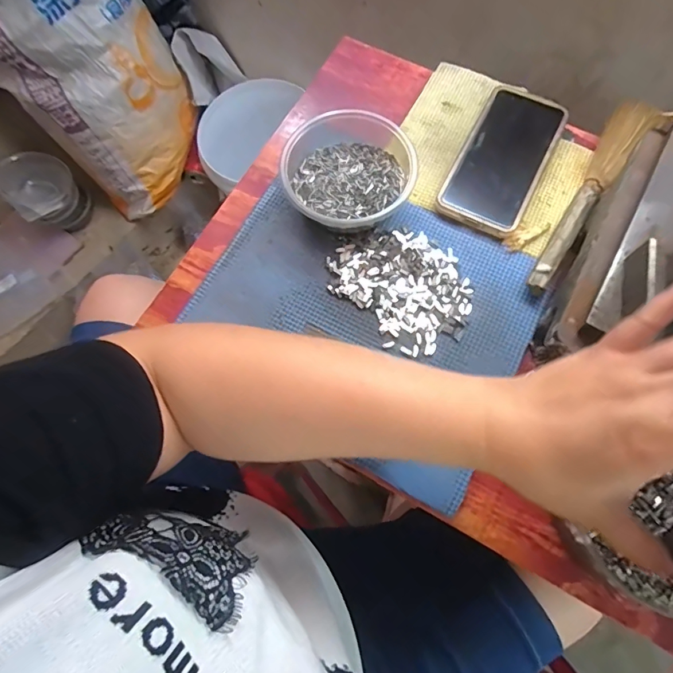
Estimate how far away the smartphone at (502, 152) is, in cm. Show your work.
Edges: (532, 94), (469, 226)
True span parallel to the image plane ≈ 13.6 cm
Apparent span = √((532 - 469)² + (226 - 94)²) = 146 px
Focal length ≈ 450 px
Distance = focal length × true span / apparent span = 450 × 13.6 / 146 = 41.9 cm
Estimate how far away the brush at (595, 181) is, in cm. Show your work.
Edges: (653, 107), (526, 284)
True span parallel to the image plane ≈ 19.5 cm
Apparent span = √((653 - 526)² + (284 - 107)²) = 218 px
Distance = focal length × true span / apparent span = 450 × 19.5 / 218 = 40.3 cm
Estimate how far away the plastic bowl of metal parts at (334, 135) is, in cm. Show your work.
Edges: (279, 169), (417, 169)
True span parallel to the image plane ≈ 12.1 cm
Apparent span = 417 - 279 = 138 px
Distance = focal length × true span / apparent span = 450 × 12.1 / 138 = 39.5 cm
